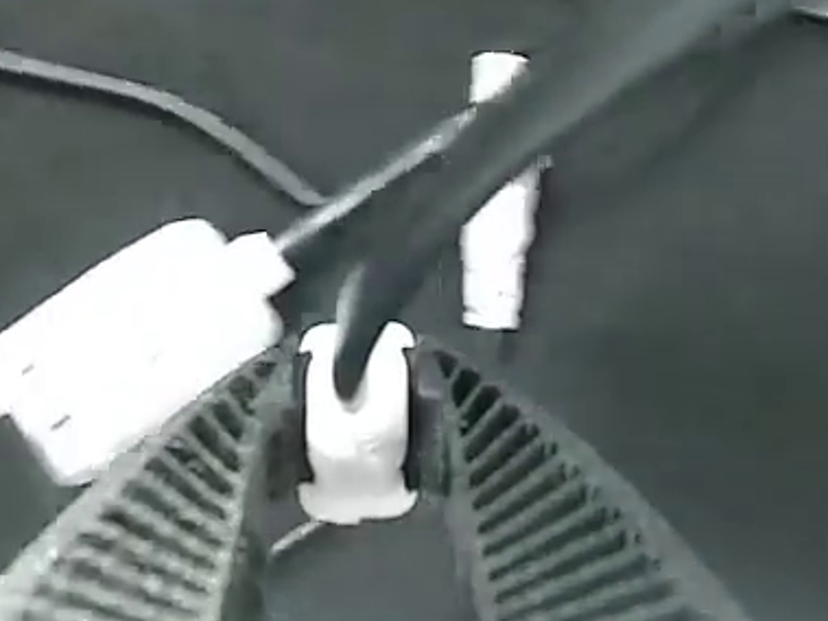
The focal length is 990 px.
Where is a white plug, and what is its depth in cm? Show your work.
Position in the image: (171, 313)
Endpoints: (15, 427), (271, 244)
Apparent size = sqrt((271 - 15)^2 + (427 - 244)^2) = 315 px
Actual size: about 5.6 cm
Distance from the camera = focal length * actual size / apparent size = 990 * 5.6 / 315 = 17.6 cm
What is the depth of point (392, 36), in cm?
21.6
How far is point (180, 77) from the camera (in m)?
0.21
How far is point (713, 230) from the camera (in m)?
0.20
